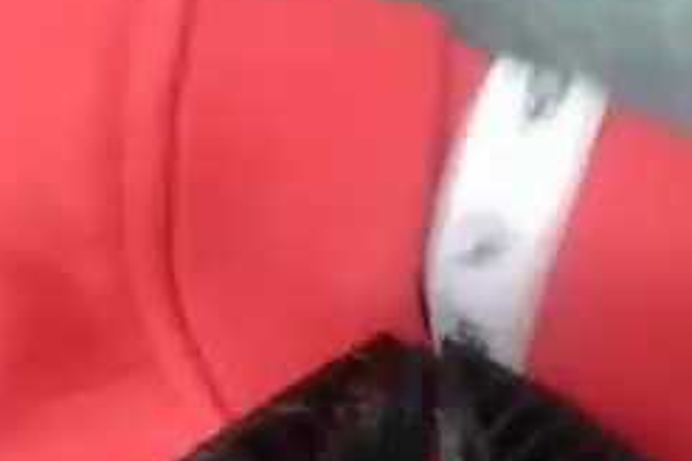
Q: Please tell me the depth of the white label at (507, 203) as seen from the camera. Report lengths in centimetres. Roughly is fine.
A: I'd say 12 centimetres.
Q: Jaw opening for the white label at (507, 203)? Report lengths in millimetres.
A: About 12 millimetres across.
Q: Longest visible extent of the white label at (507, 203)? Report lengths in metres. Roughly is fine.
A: around 0.03 metres
